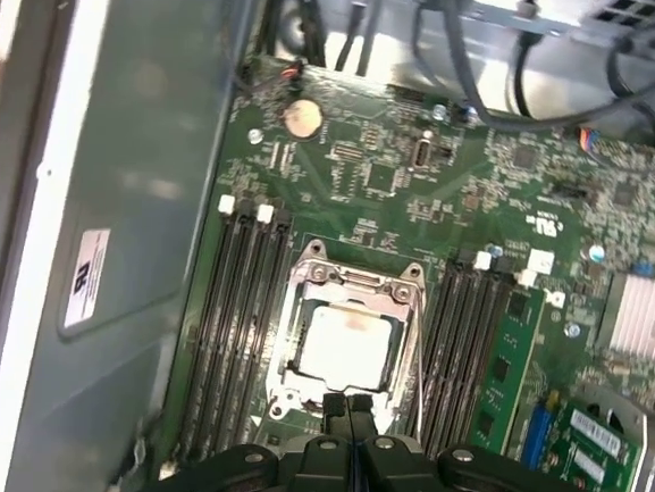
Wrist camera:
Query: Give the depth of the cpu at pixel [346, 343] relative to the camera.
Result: 0.242 m.
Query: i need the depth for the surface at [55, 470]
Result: 0.150 m.
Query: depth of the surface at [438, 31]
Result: 0.255 m.
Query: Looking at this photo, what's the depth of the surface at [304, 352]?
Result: 0.243 m.
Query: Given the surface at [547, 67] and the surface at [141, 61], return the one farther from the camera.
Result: The surface at [547, 67].
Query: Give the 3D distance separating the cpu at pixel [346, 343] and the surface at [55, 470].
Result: 0.139 m.
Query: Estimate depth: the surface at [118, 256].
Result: 0.157 m.
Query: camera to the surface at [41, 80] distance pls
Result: 0.097 m.
